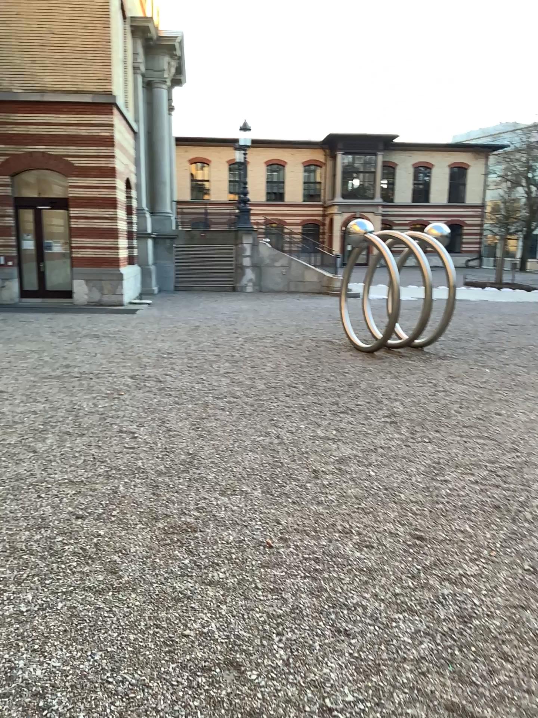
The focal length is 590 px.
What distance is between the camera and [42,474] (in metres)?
4.20

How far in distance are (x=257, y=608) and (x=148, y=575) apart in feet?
2.00

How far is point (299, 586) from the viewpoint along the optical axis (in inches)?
116

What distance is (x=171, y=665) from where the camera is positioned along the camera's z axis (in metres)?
2.38

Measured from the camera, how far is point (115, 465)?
4406mm

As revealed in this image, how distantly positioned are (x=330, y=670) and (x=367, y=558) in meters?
0.91

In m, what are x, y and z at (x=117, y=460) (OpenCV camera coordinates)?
(-1.14, 0.83, 4.52)

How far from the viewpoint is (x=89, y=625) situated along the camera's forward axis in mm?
2594

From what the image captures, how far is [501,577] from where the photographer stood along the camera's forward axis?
10.1ft

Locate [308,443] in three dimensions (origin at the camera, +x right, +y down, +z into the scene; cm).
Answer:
(34, 77, 496)

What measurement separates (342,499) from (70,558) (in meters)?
1.75

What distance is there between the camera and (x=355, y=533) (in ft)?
11.5

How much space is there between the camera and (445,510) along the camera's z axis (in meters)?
3.85

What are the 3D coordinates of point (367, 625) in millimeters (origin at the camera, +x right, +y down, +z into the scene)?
(444, 1227, 2662)

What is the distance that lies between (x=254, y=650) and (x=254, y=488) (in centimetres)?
166

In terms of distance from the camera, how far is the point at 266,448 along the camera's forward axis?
4.82 meters

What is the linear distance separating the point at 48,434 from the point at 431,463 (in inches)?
124
